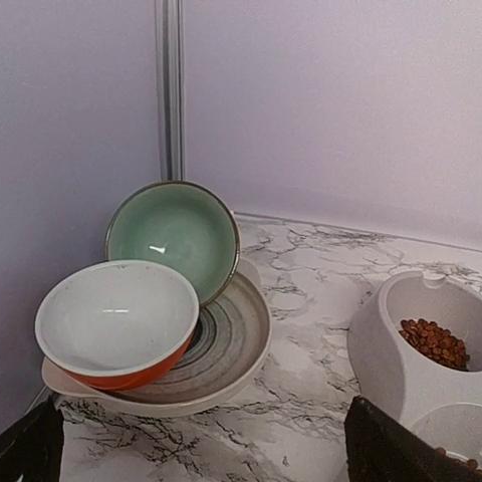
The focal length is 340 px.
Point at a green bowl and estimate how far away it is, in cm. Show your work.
Position in the image: (172, 223)
Edge pixels: (121, 207), (237, 263)
Apparent size = sqrt((237 - 121)^2 + (263 - 207)^2) = 129 px
Actual size ≈ 11.7 cm
Depth = focal length * actual size / apparent size = 340 * 11.7 / 129 = 30.8 cm
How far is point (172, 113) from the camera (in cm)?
47.1
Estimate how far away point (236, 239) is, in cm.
29.0
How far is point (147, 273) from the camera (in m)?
0.27
